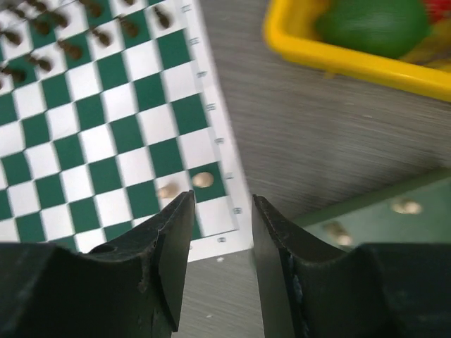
**Sideways move to line up with the board at x=125, y=120, please. In millimetres, please.**
108 mm to the left.

**Still short of the board at x=125, y=120 after the jaws advance 60 mm straight ahead? Answer yes or no.**
Yes.

